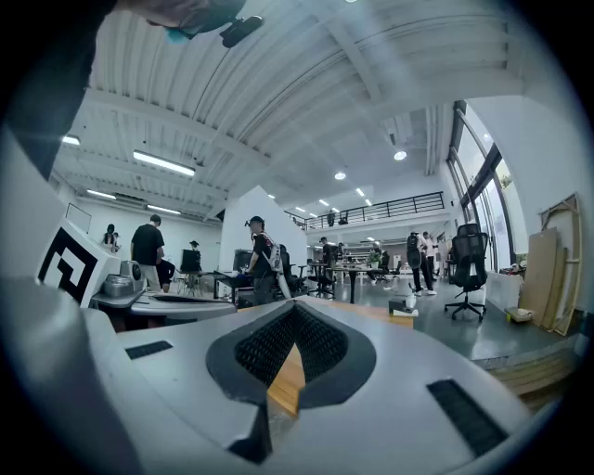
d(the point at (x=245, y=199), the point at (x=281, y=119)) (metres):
2.6
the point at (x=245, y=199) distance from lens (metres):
3.8
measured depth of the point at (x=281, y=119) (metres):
1.6
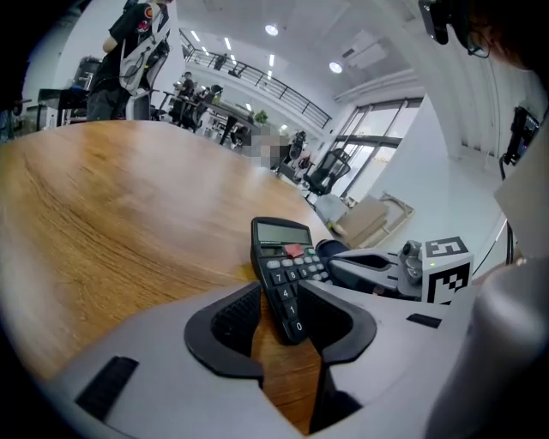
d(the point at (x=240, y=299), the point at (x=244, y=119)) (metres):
1.6
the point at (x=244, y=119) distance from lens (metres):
1.2
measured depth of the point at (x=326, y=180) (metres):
2.1
